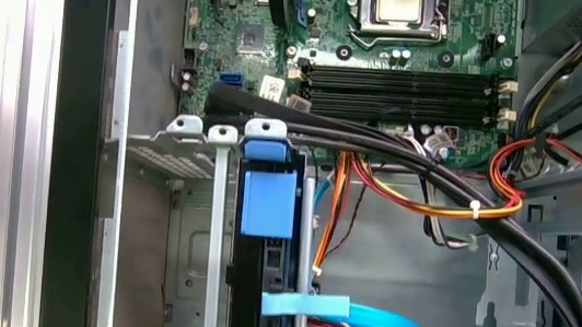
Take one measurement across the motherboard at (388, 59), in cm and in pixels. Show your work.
Real size ≈ 24.2 cm
Edge pixels: (184, 51), (515, 65)
Apparent size = √((515 − 184)² + (65 − 51)²) = 331 px
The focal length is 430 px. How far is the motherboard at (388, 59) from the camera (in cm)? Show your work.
Depth = focal length × real size / apparent size = 430 × 24.2 / 331 = 31.4 cm
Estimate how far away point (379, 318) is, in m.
0.168
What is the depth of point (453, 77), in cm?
30.8
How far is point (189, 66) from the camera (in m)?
0.318
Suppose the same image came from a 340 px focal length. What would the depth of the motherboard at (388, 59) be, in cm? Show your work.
Depth = focal length × real size / apparent size = 340 × 24.2 / 331 = 24.9 cm
